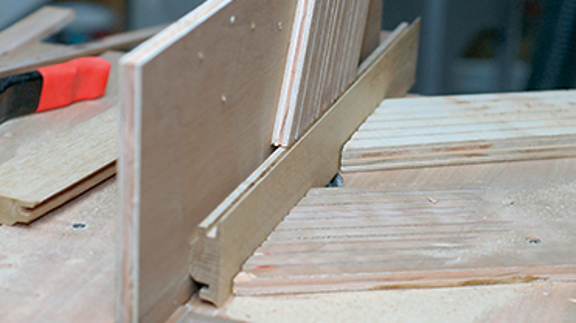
1. 90 millimetres of clearance, enough for the red clamp grip located at (73, 83)?
Yes
2. Where along the depth axis is the red clamp grip located at (73, 83), counting from the camera? Say it as you would aloud.
Nine hundred eighty-eight millimetres
